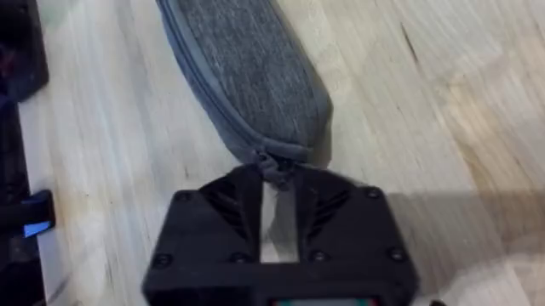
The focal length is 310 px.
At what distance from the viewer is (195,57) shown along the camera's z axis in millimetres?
175

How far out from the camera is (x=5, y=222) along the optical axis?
331 mm

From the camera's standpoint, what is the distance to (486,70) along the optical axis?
19.3 centimetres

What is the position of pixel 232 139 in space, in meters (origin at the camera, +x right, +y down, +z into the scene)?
(-0.030, -0.006, 0.212)

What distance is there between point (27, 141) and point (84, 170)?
12.0 centimetres

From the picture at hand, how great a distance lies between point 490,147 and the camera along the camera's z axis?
0.190 meters

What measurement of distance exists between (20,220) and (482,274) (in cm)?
43.7

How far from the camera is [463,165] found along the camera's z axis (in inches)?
7.67

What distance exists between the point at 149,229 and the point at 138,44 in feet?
0.624

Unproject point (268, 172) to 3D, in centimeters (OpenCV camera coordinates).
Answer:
(-0.5, 1.6, 20.8)

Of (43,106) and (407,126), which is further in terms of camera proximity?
(43,106)

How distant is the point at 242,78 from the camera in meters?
0.180

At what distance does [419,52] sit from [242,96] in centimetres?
12.5

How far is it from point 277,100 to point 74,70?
0.996ft

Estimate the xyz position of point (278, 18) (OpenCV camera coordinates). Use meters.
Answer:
(0.002, -0.095, 0.227)

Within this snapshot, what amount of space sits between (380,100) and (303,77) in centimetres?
5.7

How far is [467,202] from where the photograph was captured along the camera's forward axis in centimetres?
19.3

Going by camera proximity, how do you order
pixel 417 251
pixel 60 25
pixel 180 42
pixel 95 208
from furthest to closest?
pixel 60 25 → pixel 95 208 → pixel 417 251 → pixel 180 42

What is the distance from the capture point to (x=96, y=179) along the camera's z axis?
0.338 m

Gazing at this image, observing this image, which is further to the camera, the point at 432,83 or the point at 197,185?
the point at 197,185

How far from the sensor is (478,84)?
195 mm

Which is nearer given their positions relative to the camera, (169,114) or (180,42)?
(180,42)

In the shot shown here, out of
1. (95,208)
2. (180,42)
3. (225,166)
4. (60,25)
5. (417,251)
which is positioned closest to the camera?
(180,42)
